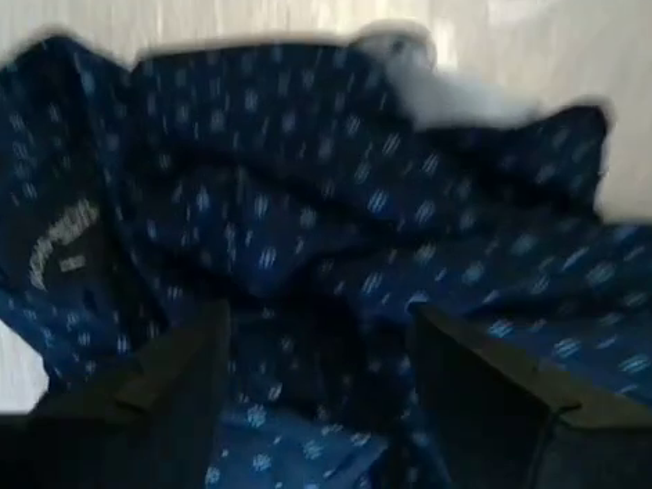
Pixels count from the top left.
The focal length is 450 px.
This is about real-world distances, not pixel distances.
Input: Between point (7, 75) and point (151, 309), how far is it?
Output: Roughly 0.131 meters.
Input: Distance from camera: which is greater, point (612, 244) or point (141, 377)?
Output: Point (612, 244).
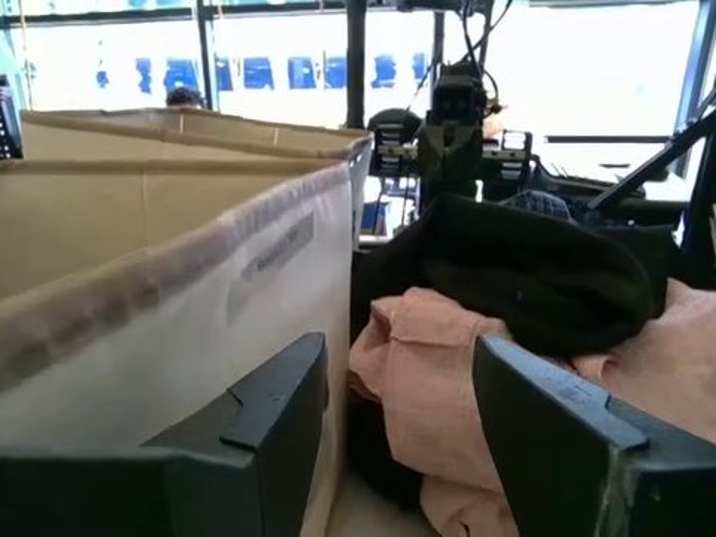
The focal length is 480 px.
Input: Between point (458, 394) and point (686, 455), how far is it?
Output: Roughly 0.201 meters.
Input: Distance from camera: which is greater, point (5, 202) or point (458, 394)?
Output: Point (5, 202).
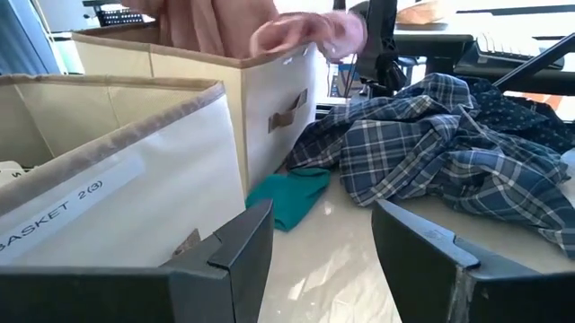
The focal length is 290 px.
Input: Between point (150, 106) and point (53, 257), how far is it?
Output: Roughly 0.184 meters.
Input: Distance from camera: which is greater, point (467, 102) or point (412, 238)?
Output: Point (467, 102).
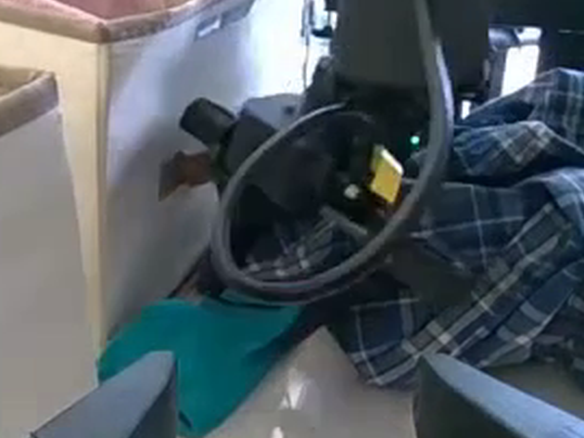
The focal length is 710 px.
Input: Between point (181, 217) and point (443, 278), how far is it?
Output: Roughly 0.199 meters.
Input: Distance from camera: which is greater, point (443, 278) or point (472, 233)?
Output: Point (472, 233).
